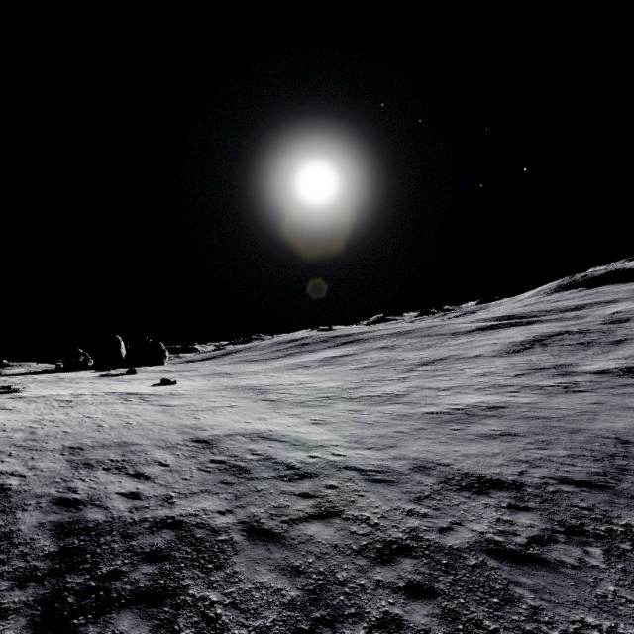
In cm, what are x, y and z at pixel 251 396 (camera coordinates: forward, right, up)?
(2425, -504, -610)

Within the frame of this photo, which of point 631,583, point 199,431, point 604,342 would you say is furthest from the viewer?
point 604,342

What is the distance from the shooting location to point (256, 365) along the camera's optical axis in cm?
6081

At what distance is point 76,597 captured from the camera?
6344mm

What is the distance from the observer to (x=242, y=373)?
150ft

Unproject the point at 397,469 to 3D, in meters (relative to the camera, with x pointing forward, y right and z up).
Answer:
(11.15, 2.84, -5.35)

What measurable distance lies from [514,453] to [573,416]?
502 cm

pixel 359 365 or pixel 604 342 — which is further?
pixel 359 365

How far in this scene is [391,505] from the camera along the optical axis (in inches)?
354

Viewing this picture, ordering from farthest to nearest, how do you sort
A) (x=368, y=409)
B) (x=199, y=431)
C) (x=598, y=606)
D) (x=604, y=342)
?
(x=604, y=342)
(x=368, y=409)
(x=199, y=431)
(x=598, y=606)

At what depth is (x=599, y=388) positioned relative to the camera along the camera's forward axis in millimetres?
17391

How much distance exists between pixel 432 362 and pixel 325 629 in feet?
101

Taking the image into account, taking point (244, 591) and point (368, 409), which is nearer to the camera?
point (244, 591)

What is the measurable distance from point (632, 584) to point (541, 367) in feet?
70.1

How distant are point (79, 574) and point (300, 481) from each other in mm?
5856

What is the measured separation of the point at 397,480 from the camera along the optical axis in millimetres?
10336

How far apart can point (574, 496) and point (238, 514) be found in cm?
932

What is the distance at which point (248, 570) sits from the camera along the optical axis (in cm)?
699

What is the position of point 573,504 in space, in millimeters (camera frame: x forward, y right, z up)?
(8445, 6822, -5001)

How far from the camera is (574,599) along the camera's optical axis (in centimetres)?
589

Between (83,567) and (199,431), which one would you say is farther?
(199,431)

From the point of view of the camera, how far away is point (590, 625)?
17.8ft

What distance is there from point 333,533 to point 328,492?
1892mm
